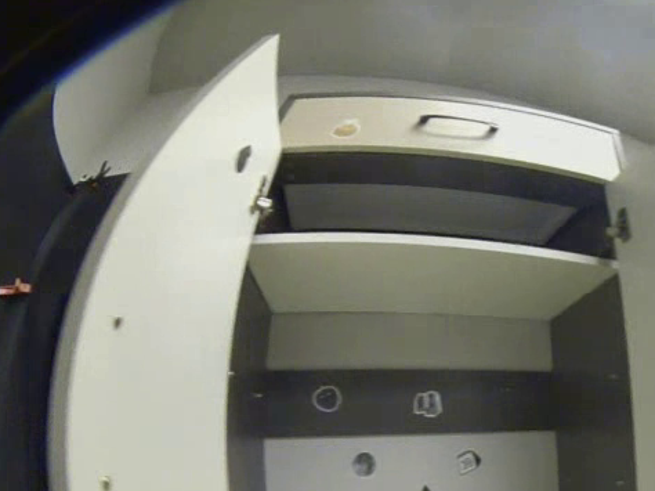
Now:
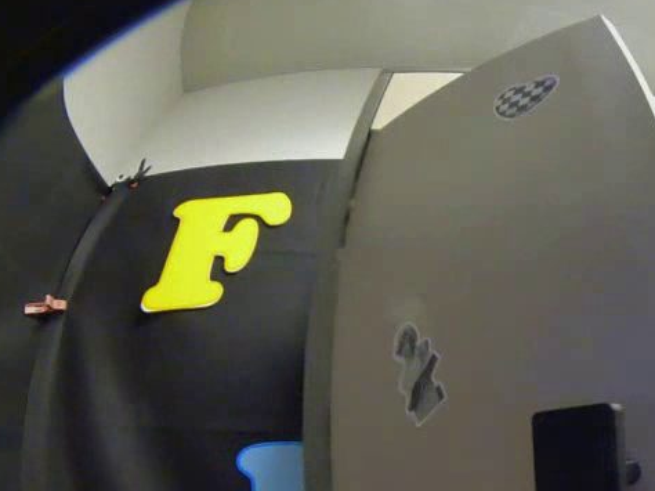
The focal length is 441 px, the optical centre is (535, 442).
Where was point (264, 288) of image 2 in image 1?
hidden
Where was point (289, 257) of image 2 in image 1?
hidden
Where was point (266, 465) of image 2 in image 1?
hidden
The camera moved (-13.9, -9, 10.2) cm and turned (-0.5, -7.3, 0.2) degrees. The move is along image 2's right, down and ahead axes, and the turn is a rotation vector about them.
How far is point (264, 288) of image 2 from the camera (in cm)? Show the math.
Match in image 1: hidden, so can't triangulate
Estimated depth ~ 69.5 cm
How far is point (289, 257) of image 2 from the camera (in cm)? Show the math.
Match in image 1: hidden, so can't triangulate
Estimated depth ~ 72.0 cm
